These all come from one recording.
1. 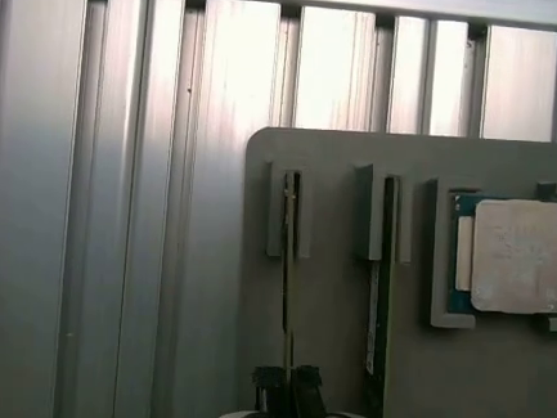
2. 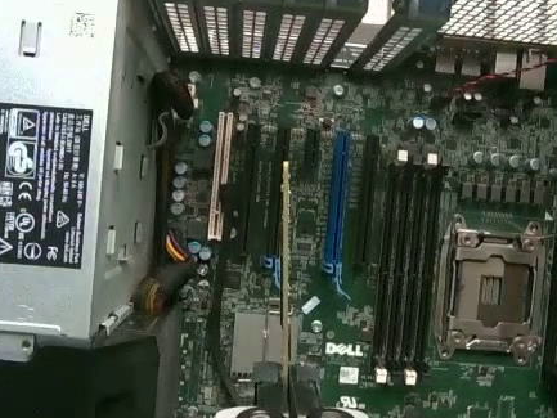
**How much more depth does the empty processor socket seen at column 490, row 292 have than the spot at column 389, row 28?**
It's 9.6 centimeters deeper.

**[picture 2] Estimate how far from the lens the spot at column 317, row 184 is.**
I'd estimate 35.7 centimeters.

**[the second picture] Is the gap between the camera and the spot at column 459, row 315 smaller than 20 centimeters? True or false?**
False

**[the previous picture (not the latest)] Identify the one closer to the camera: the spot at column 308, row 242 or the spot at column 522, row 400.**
The spot at column 308, row 242, I think.

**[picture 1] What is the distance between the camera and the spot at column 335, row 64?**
Its depth is about 21.3 centimeters.

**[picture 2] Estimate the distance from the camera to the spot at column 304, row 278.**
Looks like 35.7 centimeters.

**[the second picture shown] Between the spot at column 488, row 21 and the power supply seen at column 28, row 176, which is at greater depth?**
It would be the spot at column 488, row 21.

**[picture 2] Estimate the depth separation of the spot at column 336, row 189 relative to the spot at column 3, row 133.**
Looks like 14.9 centimeters.

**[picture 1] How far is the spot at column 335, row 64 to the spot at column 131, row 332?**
Approximately 13.9 centimeters.

